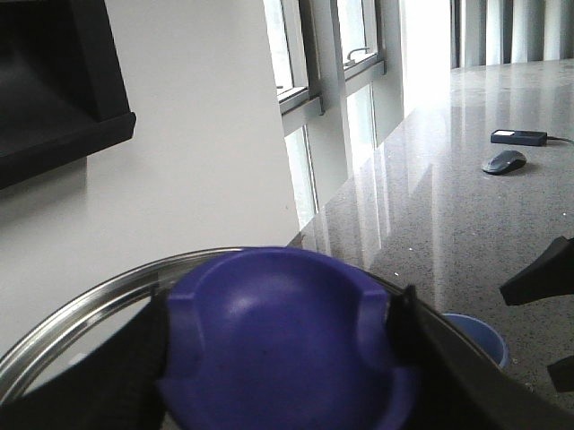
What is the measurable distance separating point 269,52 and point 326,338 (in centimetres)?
62.7

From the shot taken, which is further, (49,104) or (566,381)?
(49,104)

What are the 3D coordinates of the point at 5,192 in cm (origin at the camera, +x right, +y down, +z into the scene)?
(-22.3, -0.4, 35.4)

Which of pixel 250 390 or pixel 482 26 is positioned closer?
pixel 250 390

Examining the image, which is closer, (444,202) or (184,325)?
(184,325)

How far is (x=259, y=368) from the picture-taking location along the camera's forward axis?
0.103 metres

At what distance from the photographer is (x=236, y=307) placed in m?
0.112

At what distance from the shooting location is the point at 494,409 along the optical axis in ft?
0.247

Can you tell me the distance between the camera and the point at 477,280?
0.638 metres

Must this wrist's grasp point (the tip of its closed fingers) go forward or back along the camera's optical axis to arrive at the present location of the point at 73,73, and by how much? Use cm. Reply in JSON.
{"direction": "forward", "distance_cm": 23.0}

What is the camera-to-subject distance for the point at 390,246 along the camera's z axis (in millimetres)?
753

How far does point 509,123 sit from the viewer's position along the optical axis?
4.245ft

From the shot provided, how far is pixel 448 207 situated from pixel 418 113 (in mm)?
787

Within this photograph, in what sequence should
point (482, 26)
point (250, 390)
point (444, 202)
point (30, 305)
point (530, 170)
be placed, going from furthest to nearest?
point (482, 26) → point (530, 170) → point (444, 202) → point (30, 305) → point (250, 390)

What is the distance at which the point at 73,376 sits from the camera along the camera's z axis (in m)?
0.075

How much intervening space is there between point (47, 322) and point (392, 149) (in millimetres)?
1138

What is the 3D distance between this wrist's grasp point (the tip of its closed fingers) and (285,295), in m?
0.007

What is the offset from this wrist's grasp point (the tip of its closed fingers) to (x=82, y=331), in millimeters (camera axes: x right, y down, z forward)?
(-91, 28, 84)

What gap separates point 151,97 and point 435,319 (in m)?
0.437

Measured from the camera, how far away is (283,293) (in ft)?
0.384

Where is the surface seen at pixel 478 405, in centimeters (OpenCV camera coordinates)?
(3.4, 3.7, 8.0)

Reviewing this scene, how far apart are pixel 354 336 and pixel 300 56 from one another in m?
1.571

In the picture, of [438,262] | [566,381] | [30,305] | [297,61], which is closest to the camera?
[566,381]

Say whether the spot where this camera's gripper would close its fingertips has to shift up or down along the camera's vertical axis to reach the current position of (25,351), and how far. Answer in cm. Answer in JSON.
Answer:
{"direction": "down", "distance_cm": 2.5}

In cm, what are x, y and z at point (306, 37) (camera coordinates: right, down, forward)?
(6.7, -57.3, 158.7)

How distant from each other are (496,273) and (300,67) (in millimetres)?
1145

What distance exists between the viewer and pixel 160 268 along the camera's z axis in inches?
7.41
